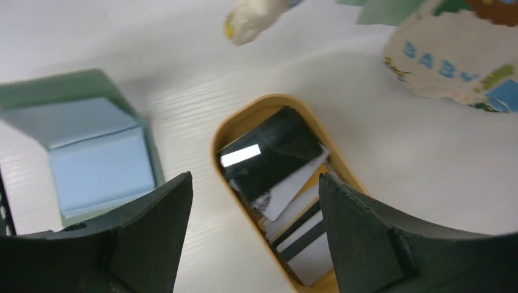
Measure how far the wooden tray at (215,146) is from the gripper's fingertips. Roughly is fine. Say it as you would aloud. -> Four inches
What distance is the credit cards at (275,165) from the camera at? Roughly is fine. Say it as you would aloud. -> Ten inches
